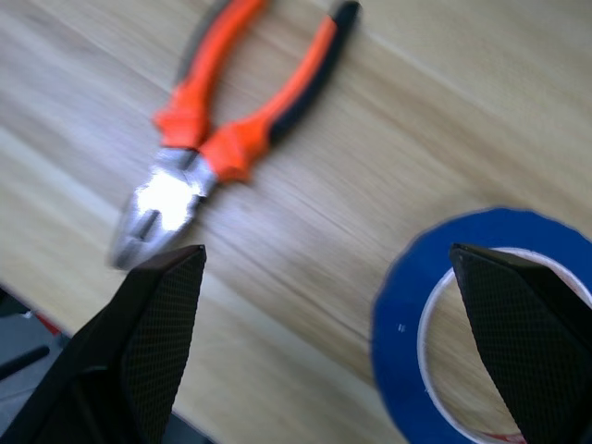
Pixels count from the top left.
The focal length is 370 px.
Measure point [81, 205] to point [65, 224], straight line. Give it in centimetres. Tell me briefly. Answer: Approximately 1.0 centimeters.
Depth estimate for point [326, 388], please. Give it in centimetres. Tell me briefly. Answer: Point [326, 388] sits about 15.8 centimeters away.
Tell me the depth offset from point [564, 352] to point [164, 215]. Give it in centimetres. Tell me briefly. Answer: Roughly 9.2 centimeters.
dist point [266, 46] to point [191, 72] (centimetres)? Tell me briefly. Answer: Approximately 3.7 centimeters.
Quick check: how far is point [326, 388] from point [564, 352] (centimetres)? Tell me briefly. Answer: About 11.4 centimeters, straight-line.
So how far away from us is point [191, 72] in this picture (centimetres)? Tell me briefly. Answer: I'd say 16.0 centimeters.
